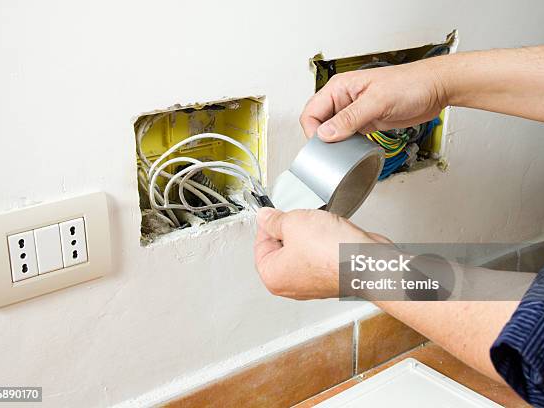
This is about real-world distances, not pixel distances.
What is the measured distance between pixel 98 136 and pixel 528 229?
2.83 feet

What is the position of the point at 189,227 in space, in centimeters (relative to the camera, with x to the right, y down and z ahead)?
(-10, 3, 89)

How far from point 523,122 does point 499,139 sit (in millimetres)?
58

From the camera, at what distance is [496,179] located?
4.00 feet

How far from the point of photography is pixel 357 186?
0.81m

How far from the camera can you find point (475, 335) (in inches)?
22.8

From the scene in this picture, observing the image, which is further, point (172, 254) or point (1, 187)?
point (172, 254)

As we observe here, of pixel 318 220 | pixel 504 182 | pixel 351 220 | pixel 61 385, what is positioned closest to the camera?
pixel 318 220

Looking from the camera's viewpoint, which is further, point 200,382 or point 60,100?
point 200,382

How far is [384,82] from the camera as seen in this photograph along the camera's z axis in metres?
0.82

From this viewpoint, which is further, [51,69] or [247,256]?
[247,256]

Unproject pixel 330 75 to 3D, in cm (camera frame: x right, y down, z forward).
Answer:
(8, -17, 98)

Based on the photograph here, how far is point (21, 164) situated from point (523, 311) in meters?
0.47

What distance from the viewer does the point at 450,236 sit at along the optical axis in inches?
47.1

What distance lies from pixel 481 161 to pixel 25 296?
74 centimetres

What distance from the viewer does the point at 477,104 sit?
878mm

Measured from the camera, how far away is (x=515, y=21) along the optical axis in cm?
113

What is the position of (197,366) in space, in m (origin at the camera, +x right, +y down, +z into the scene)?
(-0.10, 0.21, 0.96)

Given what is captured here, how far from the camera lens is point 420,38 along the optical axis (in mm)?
1007

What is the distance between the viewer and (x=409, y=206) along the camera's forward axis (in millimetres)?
1110

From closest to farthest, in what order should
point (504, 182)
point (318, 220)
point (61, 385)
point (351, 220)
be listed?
1. point (318, 220)
2. point (61, 385)
3. point (351, 220)
4. point (504, 182)

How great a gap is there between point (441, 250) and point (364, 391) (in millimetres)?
276

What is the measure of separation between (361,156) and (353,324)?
43 cm
